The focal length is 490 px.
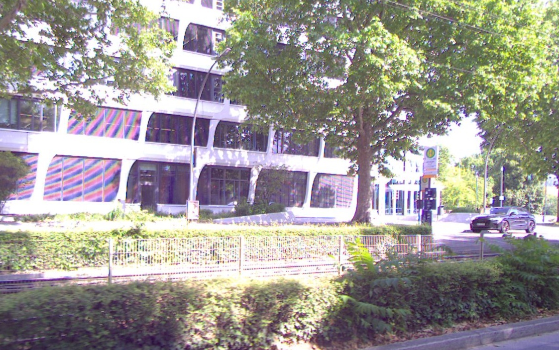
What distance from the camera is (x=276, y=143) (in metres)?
43.6

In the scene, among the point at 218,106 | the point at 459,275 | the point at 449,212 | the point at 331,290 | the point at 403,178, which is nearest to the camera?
the point at 331,290

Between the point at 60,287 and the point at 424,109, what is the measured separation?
2242 centimetres

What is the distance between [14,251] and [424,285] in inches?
311

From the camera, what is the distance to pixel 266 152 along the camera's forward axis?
42548mm

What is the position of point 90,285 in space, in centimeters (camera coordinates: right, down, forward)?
(-336, 189, 836)

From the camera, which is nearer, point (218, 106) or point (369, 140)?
point (369, 140)

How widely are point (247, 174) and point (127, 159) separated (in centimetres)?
1076

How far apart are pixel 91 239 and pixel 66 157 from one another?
24.6 m

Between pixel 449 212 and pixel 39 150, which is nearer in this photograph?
pixel 39 150

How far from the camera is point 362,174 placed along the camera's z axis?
109ft

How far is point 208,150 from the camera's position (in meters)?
39.0

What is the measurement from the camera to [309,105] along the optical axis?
108 feet

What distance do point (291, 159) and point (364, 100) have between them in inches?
488

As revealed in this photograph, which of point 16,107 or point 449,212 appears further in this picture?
point 449,212

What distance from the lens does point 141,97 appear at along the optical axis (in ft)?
117

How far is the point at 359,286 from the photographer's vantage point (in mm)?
5638

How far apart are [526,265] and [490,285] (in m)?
0.81

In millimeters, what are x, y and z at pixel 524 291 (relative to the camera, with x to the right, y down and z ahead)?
(3526, 1651, 7703)

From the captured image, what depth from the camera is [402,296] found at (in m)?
6.19

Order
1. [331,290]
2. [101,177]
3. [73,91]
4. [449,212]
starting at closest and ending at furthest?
[331,290] < [73,91] < [101,177] < [449,212]

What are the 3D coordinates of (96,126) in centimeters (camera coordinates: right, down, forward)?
(-1297, -334, 3389)

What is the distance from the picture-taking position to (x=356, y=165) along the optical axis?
3335 centimetres
